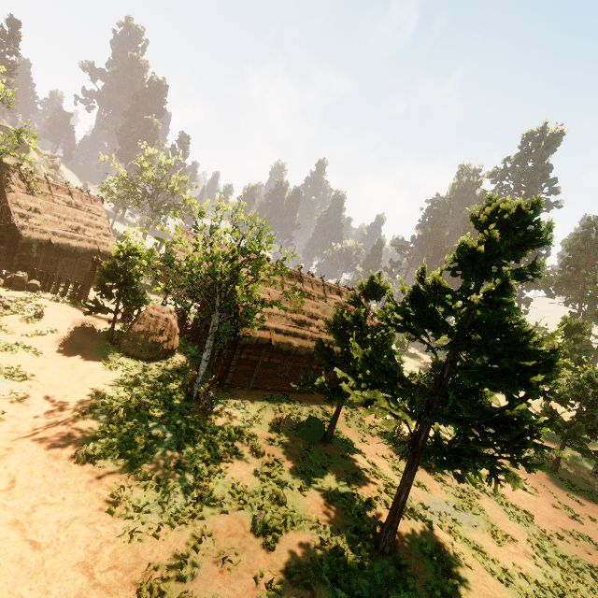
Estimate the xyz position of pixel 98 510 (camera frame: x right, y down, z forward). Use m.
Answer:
(-5.62, 5.93, 8.38)

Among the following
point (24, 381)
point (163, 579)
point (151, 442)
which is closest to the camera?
point (163, 579)

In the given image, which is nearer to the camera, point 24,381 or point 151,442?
point 151,442

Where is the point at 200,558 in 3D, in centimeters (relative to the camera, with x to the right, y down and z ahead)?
(-262, 689, 795)

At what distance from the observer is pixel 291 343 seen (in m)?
18.7

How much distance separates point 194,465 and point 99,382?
6.86 metres

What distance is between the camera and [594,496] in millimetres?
21734

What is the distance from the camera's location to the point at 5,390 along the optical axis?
11.6 metres

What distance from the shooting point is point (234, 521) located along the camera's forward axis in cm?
929

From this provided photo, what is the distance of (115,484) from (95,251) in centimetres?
2411

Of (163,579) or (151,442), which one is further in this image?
(151,442)

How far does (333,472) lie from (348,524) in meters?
2.55

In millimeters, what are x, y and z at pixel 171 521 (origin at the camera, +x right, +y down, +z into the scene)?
(-3702, 6469, 8680)

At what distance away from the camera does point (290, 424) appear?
1592 cm

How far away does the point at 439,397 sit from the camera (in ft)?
27.6

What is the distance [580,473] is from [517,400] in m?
29.1

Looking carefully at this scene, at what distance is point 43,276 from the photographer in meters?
24.2

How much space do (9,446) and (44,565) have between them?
15.8ft

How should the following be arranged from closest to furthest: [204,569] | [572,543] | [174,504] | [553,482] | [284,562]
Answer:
1. [204,569]
2. [284,562]
3. [174,504]
4. [572,543]
5. [553,482]

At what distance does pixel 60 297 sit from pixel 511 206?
2706 cm

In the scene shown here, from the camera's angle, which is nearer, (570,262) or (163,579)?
(163,579)

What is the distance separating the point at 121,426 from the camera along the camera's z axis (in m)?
11.8

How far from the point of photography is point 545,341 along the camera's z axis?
24.4 feet
